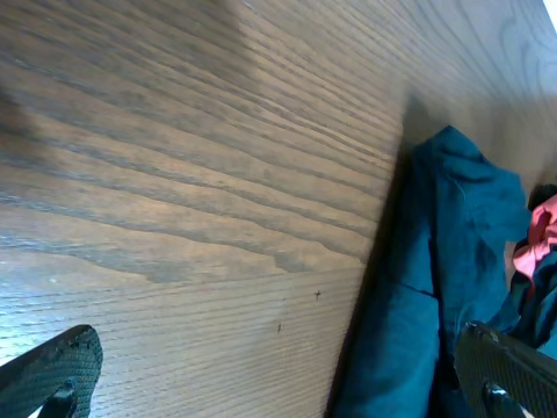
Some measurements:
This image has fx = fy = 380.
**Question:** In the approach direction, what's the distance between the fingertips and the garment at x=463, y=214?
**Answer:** 18.1 centimetres

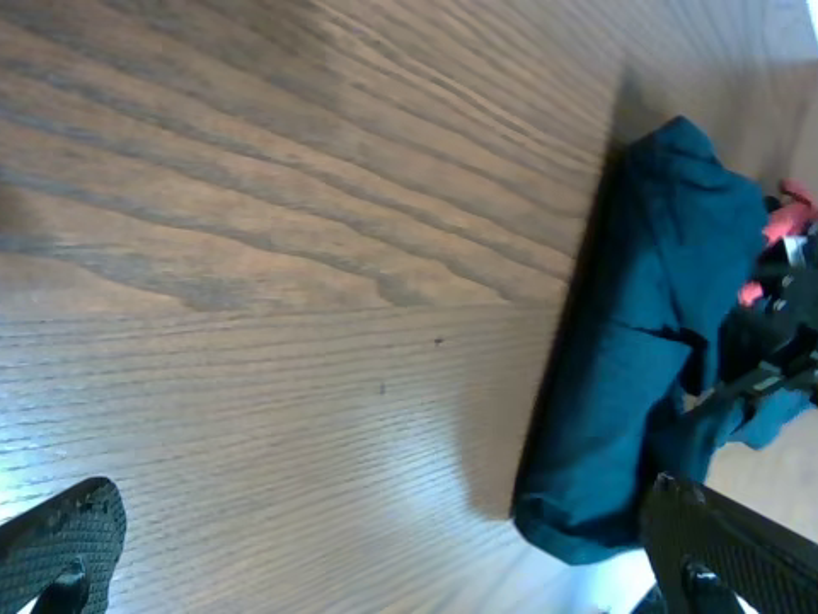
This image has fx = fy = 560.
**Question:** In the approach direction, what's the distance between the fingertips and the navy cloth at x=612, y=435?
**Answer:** 20.6 centimetres

